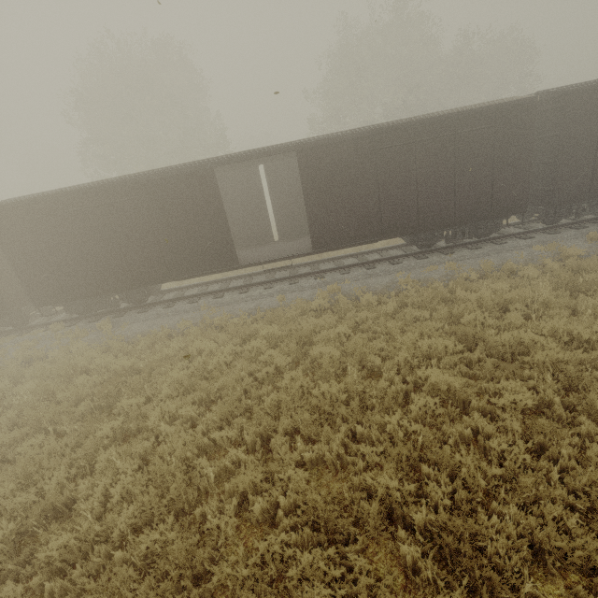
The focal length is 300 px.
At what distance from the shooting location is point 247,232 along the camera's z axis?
45.8ft

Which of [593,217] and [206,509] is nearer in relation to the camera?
[206,509]

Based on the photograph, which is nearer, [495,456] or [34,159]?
[495,456]

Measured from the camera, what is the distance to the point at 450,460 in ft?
14.1

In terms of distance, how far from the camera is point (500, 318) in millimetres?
7895

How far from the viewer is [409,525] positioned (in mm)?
3920

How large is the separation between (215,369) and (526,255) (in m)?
11.1

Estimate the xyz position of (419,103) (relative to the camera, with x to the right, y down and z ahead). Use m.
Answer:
(10.29, -16.78, 25.62)

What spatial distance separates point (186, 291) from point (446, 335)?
10.9 m

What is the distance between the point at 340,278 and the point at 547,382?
7128mm

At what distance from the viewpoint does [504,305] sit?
825cm

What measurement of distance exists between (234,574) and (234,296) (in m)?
9.14

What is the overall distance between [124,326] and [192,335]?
3988 mm

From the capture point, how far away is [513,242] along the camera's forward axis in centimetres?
1161

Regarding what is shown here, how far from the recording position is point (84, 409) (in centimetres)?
754

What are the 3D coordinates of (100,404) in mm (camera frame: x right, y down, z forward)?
(-5056, 2677, 7613)

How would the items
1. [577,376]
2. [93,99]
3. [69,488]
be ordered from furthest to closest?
[93,99] → [577,376] → [69,488]

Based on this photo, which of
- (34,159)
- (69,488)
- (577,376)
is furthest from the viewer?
(34,159)

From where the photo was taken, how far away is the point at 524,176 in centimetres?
1045

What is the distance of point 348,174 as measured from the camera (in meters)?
10.1

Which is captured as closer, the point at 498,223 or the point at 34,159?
the point at 498,223

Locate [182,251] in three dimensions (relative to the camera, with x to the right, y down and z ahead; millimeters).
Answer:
(-4192, -1700, 10773)

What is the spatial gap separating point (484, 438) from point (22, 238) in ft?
47.2
